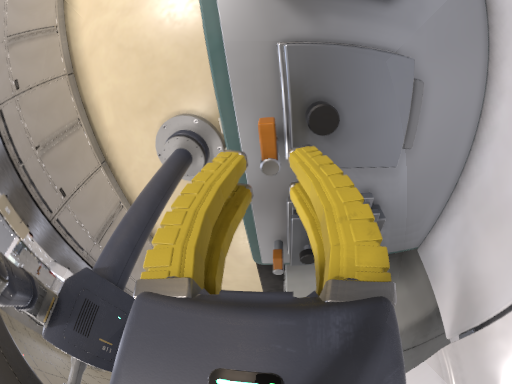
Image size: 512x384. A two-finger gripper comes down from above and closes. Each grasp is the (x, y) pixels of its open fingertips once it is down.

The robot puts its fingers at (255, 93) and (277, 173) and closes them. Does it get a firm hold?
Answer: Yes

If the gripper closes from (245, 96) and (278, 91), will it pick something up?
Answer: No

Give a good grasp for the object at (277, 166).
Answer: [[250, 138], [289, 134]]

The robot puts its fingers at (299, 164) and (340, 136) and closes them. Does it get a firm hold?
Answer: No

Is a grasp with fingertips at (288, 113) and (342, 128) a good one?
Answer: Yes

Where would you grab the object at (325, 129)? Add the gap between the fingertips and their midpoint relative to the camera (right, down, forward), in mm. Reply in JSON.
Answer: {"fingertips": [[297, 129], [340, 96]], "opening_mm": 47, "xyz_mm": [52, -65, 144]}

